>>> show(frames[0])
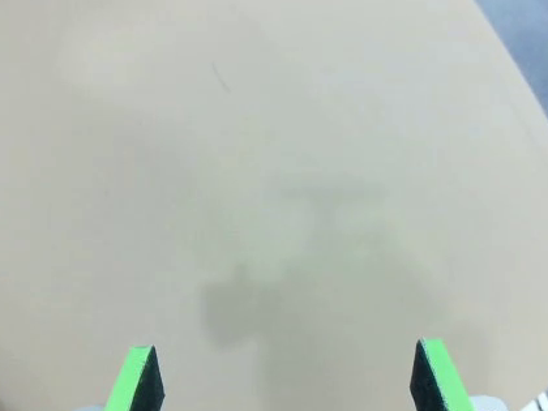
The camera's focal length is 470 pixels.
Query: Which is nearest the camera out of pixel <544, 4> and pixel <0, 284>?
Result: pixel <0, 284>
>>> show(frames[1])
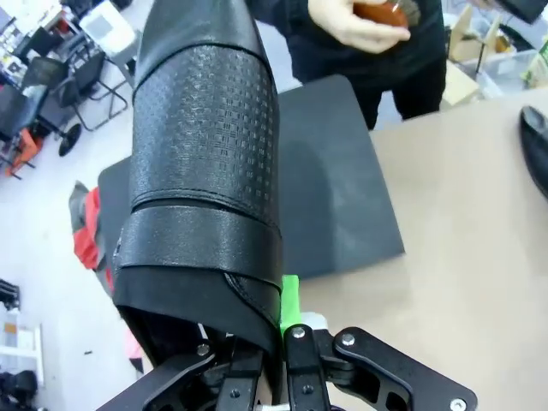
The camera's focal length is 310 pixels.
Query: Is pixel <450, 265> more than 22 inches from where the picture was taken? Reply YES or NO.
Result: NO.
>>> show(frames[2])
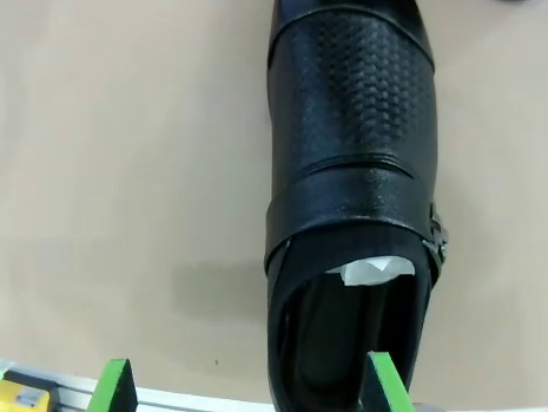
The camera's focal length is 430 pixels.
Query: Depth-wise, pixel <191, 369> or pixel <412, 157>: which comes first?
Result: pixel <412, 157>
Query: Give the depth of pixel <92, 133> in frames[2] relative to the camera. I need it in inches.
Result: 9.4
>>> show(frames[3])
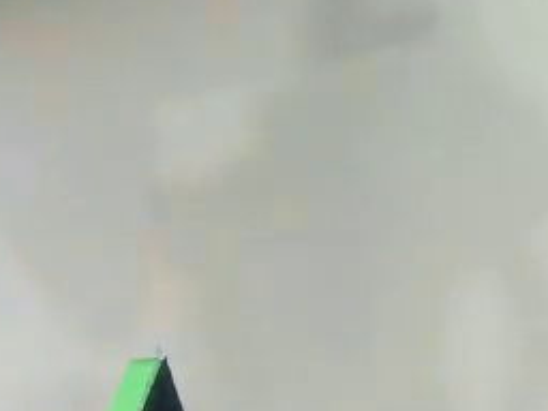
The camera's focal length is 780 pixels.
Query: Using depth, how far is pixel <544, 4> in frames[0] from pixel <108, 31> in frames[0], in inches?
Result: 65.7
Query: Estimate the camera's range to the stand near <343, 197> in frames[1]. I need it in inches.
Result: 14.8
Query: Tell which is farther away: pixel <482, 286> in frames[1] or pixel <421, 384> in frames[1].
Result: pixel <482, 286> in frames[1]
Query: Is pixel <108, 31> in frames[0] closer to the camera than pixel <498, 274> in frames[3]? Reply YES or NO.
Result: NO.
